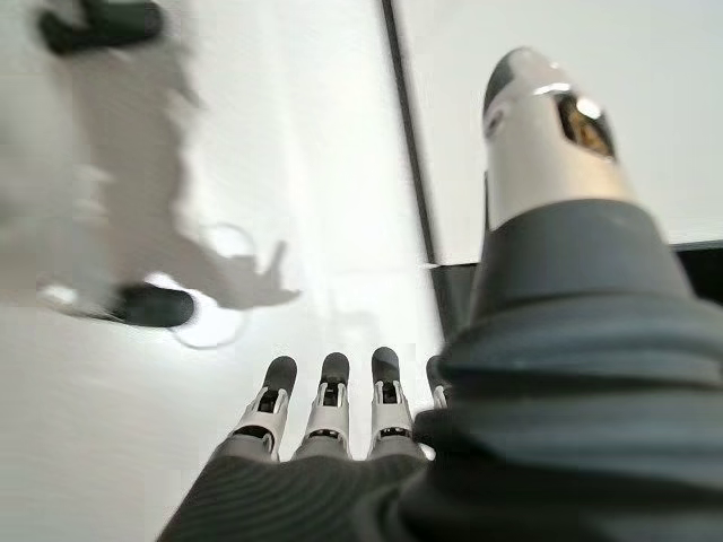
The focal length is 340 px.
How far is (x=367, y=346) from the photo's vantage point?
0.490 meters
